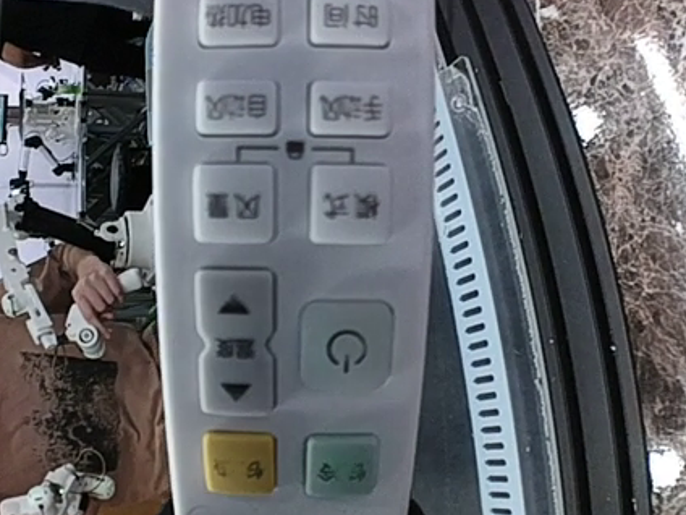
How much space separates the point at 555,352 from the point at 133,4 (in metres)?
0.280

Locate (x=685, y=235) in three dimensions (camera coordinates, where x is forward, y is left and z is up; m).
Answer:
(0.229, -0.162, 0.009)

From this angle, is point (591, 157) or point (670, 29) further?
point (591, 157)

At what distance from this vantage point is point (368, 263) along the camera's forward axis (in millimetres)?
68

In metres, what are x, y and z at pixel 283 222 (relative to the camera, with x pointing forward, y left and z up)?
(0.066, 0.007, 0.004)

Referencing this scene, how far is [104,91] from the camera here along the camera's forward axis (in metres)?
3.072

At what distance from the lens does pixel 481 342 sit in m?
0.345

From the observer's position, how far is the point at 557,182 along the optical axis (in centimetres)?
29.3

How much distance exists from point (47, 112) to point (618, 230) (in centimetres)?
341.6

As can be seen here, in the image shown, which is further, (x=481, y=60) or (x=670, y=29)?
(x=481, y=60)

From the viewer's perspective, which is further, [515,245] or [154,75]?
[515,245]

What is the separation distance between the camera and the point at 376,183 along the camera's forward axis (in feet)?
0.217

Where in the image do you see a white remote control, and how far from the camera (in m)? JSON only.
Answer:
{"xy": [288, 180], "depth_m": 0.065}

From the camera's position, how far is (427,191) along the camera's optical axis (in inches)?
2.66

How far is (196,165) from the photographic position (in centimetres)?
6.5

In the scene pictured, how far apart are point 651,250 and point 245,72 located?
24.6cm

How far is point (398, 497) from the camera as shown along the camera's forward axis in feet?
0.247

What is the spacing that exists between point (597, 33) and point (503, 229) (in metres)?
0.126
